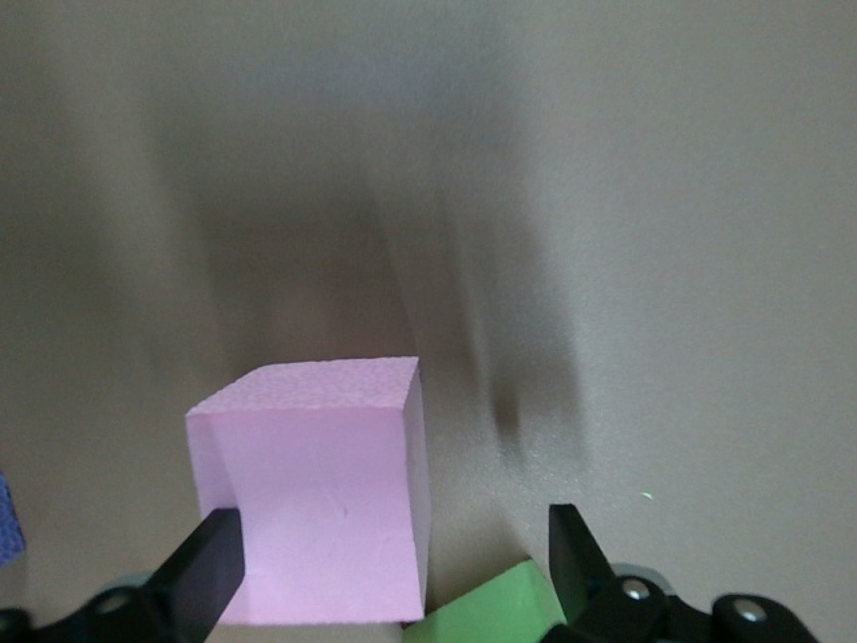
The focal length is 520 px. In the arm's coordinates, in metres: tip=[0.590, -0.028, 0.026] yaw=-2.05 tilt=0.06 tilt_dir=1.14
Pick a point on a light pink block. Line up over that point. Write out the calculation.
Light pink block: pixel (320, 489)
Going straight down, the gripper lands at: (397, 512)
Offset right in the picture ≈ -0.016 m
Offset up in the picture ≈ 0.021 m
Picture right, in the arm's axes = (cos(yaw), sin(yaw)) = (cos(-2.05), sin(-2.05)) = (-0.461, -0.887)
Picture up, in the arm's axes = (-sin(yaw), cos(yaw)) = (0.887, -0.461)
Move = offset right · picture right + offset up · picture up = -0.016 · (-0.461, -0.887) + 0.021 · (0.887, -0.461) = (0.026, 0.005) m
New position = tip + move = (0.590, -0.028) + (0.026, 0.005) = (0.616, -0.023) m
Length of the move = √(0.026² + 0.005²) = 0.026 m
Lined up before the move (within 0.02 m)? 0.026 ≥ 0.02, so no
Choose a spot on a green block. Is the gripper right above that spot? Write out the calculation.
Green block: pixel (488, 606)
Going straight down, the gripper lands at: (397, 512)
Offset right in the picture ≈ 0.029 m
Offset up in the picture ≈ -0.046 m
Picture right, in the arm's axes = (cos(yaw), sin(yaw)) = (cos(-2.05), sin(-2.05)) = (-0.461, -0.887)
Picture up, in the arm's axes = (-sin(yaw), cos(yaw)) = (0.887, -0.461)
Move = offset right · picture right + offset up · picture up = 0.029 · (-0.461, -0.887) + (-0.046) · (0.887, -0.461) = (-0.054, -0.005) m
New position = tip + move = (0.590, -0.028) + (-0.054, -0.005) = (0.536, -0.033) m
Length of the move = √((-0.054)² + (-0.005)²) = 0.054 m
Lined up (within 0.02 m)? 0.054 ≥ 0.02, so no
